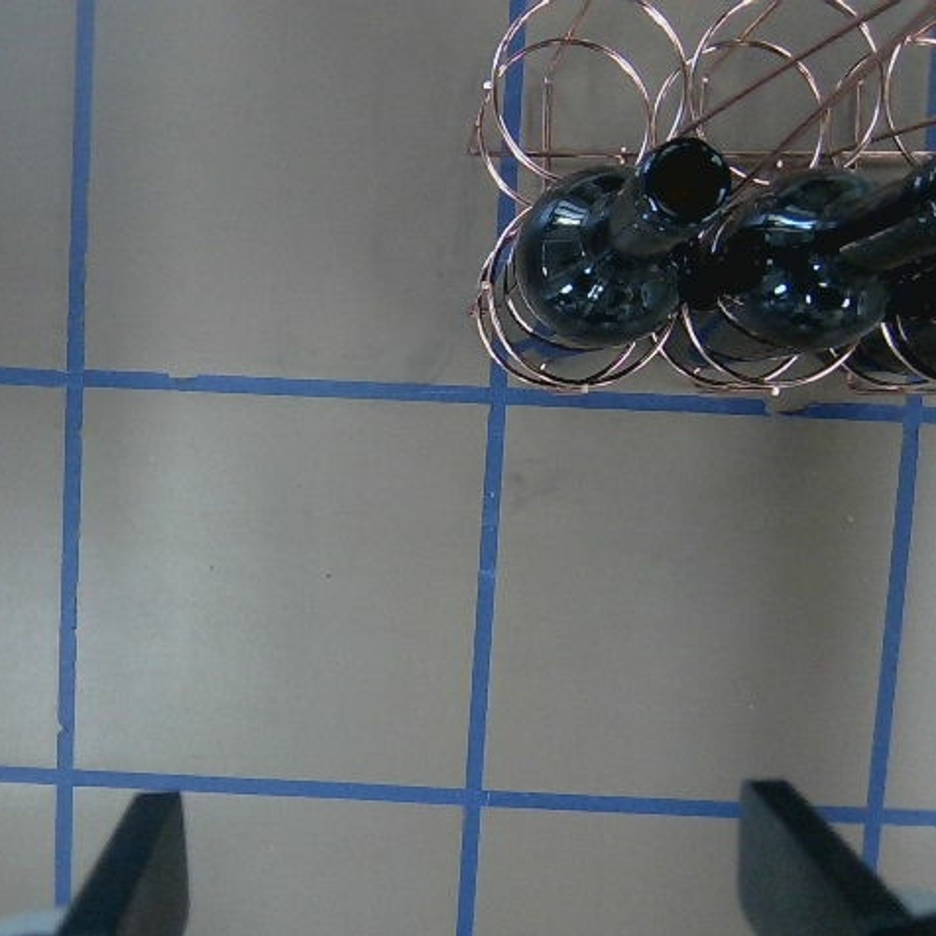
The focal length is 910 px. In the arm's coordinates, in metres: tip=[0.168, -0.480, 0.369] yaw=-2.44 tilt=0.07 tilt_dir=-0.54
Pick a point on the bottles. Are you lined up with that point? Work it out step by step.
Bottles: at (598, 264)
Spot straight below the gripper: (426, 556)
Gap right in the image ≈ 0.064 m
Gap up in the image ≈ 0.131 m
Image right, in the arm's axes = (cos(yaw), sin(yaw)) = (cos(-2.44), sin(-2.44)) = (-0.764, -0.645)
Image up, in the arm's axes = (-sin(yaw), cos(yaw)) = (0.645, -0.764)
Move = gap right × image right + gap up × image up = 0.064 × (-0.764, -0.645) + 0.131 × (0.645, -0.764) = (0.036, -0.141) m
Goal = tip + move = (0.168, -0.480) + (0.036, -0.141) = (0.204, -0.621) m
Length of the move = √(0.036² + (-0.141)²) = 0.146 m
Lined up (within 0.02 m)? 0.146 ≥ 0.02, so no
